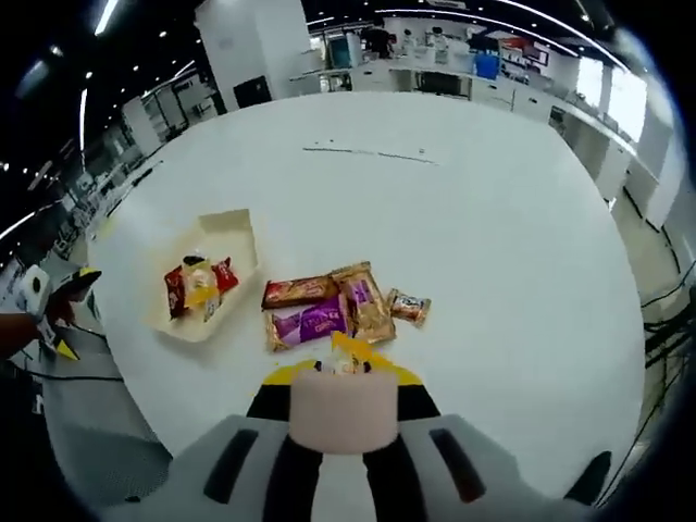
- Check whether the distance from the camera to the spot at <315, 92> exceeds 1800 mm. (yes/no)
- yes
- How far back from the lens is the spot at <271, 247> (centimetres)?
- 29.6 cm
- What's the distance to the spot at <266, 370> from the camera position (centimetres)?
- 19.9 cm
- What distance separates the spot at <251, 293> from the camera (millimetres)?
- 257 mm
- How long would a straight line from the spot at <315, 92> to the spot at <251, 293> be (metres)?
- 3.538 m
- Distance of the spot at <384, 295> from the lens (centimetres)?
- 22.9 cm
